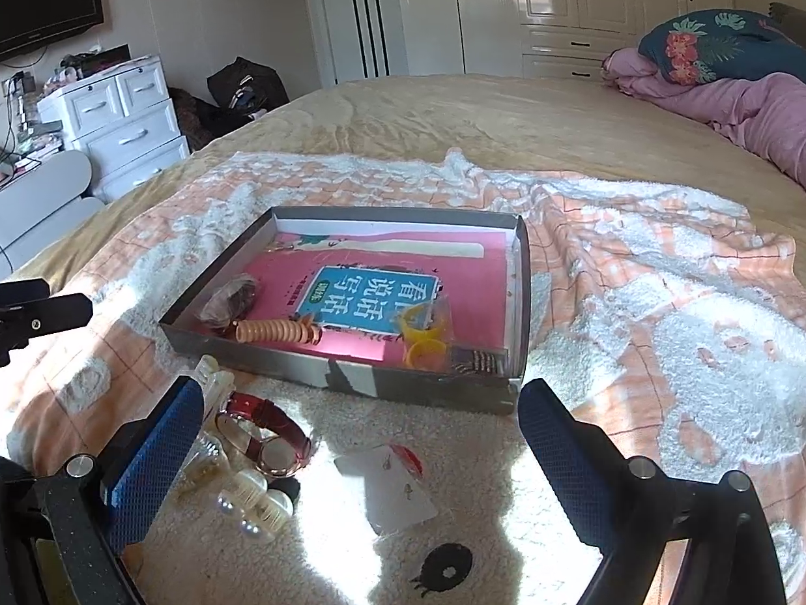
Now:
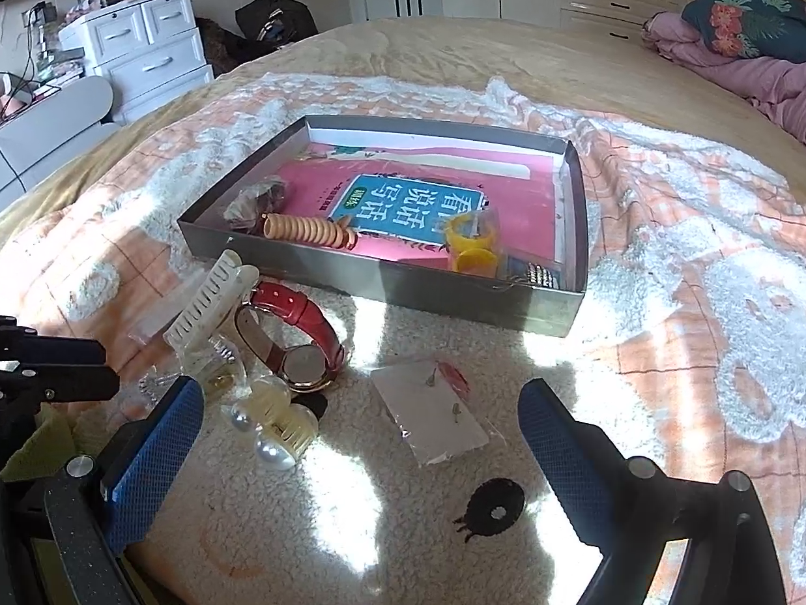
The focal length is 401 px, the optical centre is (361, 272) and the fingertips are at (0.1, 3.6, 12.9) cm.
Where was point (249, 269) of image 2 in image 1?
[225, 375]
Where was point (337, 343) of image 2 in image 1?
[304, 438]
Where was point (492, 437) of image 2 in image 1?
[441, 510]
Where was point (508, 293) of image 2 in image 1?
[453, 383]
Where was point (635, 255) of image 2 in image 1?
[581, 327]
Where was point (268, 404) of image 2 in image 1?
[249, 491]
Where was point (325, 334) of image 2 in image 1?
[293, 433]
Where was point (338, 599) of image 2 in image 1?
out of view
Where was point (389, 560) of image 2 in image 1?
out of view
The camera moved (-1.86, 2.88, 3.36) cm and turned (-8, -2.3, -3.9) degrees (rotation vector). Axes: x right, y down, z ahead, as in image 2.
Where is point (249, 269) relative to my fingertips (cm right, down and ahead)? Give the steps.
Same point in image 1: (225, 375)
Lens distortion: too large to triangulate
Depth by eye: about 23.3 cm
Right of the camera = (x - centre x) * depth / focal length = (249 - 361) * 23.3 / 401 = -6.5 cm
Down from the camera = (y - centre y) * depth / focal length = (269 - 272) * 23.3 / 401 = -0.2 cm
From the fingertips = (right, down, depth) - fingertips = (-6.5, -0.2, 23.3) - (0.1, 3.6, 12.9) = (-6.6, -3.8, 10.4) cm
Between the fingers? no
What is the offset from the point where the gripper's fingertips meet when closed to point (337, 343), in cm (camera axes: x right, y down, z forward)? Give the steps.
Same point in image 1: (304, 438)
Lens distortion: too large to triangulate
Depth by eye: about 20.7 cm
Right of the camera = (x - centre x) * depth / focal length = (337 - 361) * 20.7 / 401 = -1.2 cm
Down from the camera = (y - centre y) * depth / focal length = (343 - 272) * 20.7 / 401 = 3.7 cm
From the fingertips = (right, down, depth) - fingertips = (-1.2, 3.7, 20.7) - (0.1, 3.6, 12.9) = (-1.3, 0.1, 7.8) cm
Between the fingers? no
